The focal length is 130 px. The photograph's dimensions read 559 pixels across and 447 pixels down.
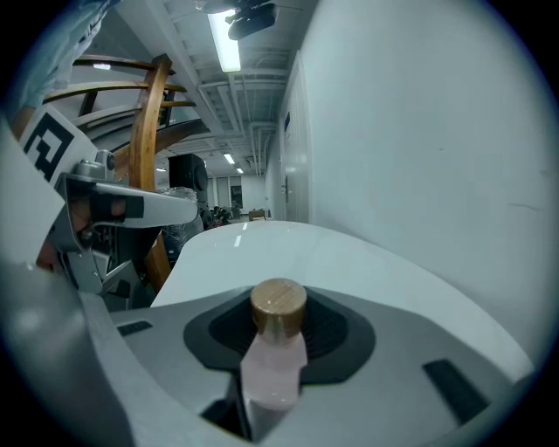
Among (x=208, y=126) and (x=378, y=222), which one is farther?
(x=208, y=126)

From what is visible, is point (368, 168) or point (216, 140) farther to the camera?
point (216, 140)

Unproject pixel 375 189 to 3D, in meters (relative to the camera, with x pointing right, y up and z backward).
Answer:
(0.279, 0.102, -0.336)

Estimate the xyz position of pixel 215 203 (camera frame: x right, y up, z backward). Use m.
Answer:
(-2.044, 0.610, -3.865)

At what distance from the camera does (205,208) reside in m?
2.044

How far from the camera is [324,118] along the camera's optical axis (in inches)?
20.77

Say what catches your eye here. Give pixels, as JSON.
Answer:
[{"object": "wooden cap", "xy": [278, 305]}, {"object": "small bottle", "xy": [276, 357]}]

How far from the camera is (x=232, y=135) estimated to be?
220.0 cm

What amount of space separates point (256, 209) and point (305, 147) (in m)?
3.349

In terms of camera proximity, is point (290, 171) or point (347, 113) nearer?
point (347, 113)

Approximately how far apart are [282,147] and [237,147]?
2.020 m

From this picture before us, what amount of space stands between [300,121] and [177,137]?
1290 millimetres

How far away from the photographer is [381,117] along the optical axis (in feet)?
0.820

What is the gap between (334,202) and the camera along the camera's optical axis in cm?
56.6

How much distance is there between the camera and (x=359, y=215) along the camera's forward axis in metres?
0.418

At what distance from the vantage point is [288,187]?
144.7 centimetres

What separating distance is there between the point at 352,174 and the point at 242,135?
256.4 cm

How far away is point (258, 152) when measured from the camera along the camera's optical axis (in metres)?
3.002
